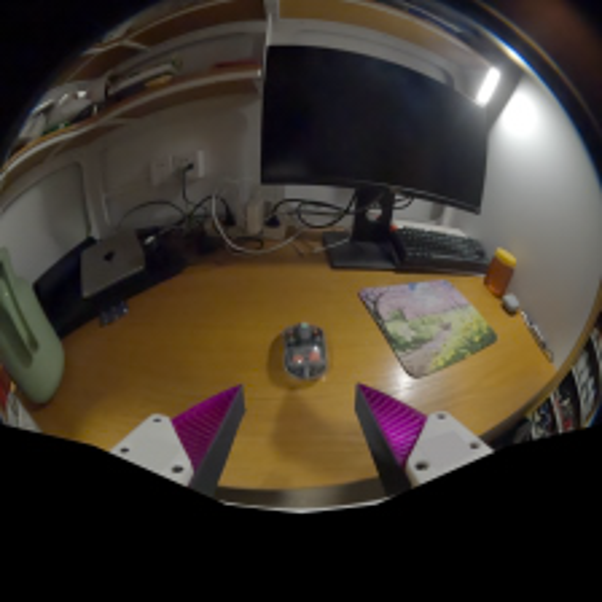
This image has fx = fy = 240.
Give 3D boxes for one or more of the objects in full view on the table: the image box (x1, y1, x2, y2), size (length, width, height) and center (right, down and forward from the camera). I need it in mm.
transparent computer mouse: [282, 322, 328, 382]; [75, 55, 32]; [4, 72, 312] mm

